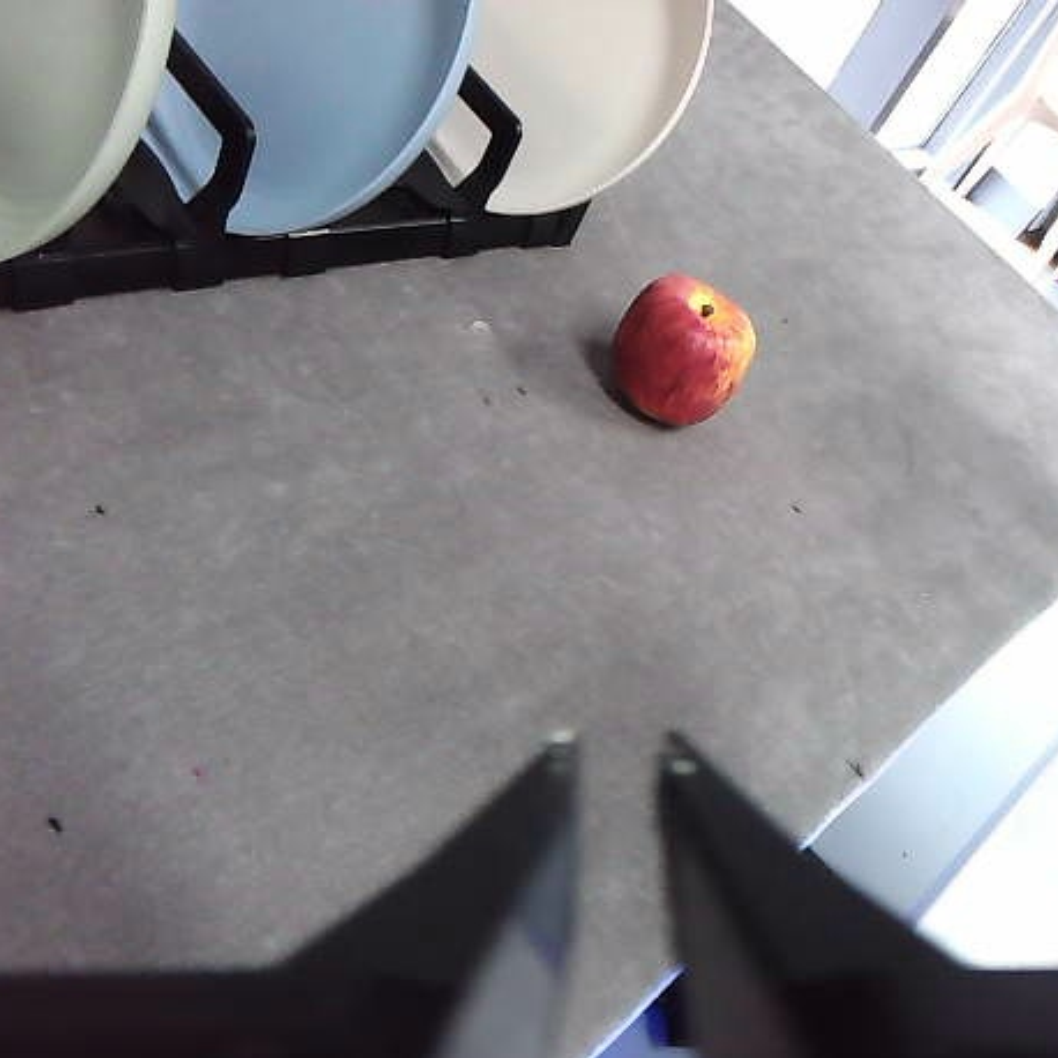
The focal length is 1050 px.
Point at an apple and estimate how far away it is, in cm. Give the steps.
Position in the image: (682, 340)
Edge pixels: (640, 412), (720, 292)
Size in pixels = √((720 − 640)² + (412 − 292)²) = 144 px
Real size ≈ 7.5 cm
Depth = focal length × real size ÷ size in pixels = 1050 × 7.5 ÷ 144 = 54.7 cm
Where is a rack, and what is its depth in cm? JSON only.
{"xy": [148, 236], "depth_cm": 46.9}
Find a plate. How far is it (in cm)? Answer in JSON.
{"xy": [40, 91], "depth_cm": 40.3}
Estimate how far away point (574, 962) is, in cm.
35.5
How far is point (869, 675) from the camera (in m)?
0.52
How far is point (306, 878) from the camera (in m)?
0.34
